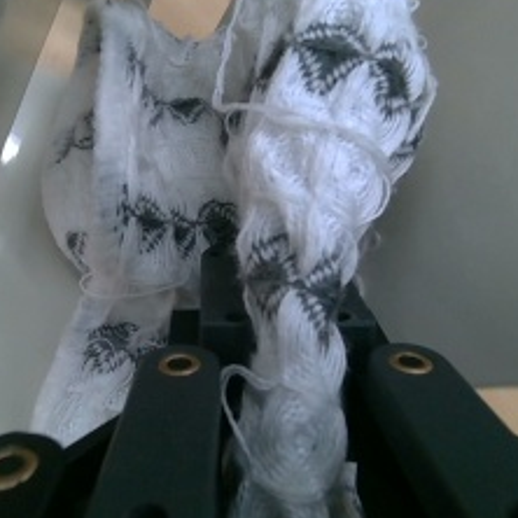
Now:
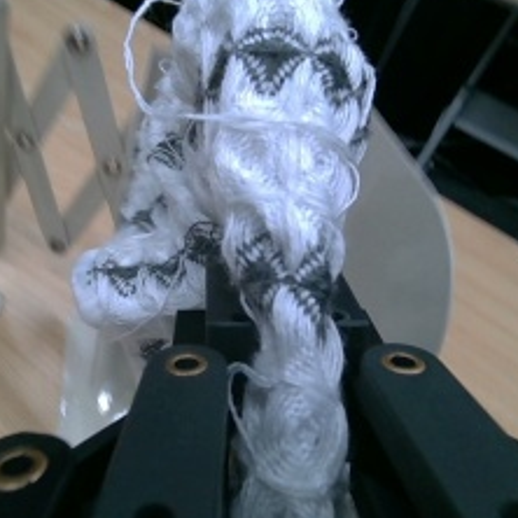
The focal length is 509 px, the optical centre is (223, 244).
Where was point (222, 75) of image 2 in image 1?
moved
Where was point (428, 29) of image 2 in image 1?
out of view
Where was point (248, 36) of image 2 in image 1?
moved
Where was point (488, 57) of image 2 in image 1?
out of view
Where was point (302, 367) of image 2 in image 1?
moved
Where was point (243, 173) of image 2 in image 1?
moved
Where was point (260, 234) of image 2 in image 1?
moved
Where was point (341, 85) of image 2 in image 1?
moved
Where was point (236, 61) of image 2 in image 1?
moved
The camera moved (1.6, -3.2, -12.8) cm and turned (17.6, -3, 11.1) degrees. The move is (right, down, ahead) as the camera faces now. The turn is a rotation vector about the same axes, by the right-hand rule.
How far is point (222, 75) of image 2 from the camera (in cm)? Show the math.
In image 1: it moved, so can't triangulate
Estimated depth ≈ 8.4 cm
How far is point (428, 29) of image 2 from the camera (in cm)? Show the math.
In image 1: out of view, so can't triangulate
Estimated depth ≈ 184.6 cm
